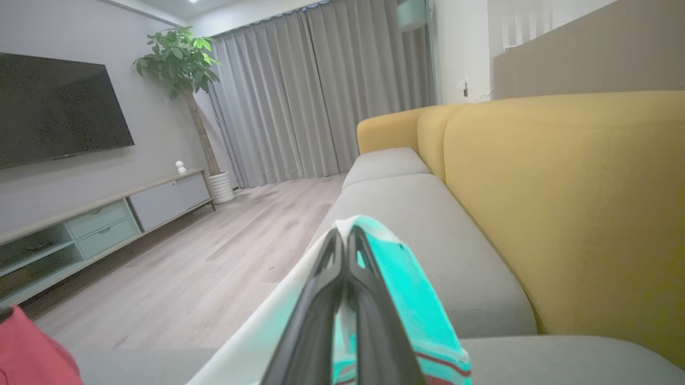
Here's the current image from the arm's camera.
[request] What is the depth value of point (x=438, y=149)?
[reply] 153.2 centimetres
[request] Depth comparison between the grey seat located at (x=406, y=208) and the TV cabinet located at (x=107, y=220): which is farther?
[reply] the TV cabinet
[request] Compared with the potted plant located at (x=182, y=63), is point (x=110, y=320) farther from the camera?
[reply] no
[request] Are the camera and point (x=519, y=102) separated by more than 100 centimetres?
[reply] no
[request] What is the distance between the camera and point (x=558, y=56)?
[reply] 85.9 centimetres
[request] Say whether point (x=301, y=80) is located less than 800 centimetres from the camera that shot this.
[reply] yes
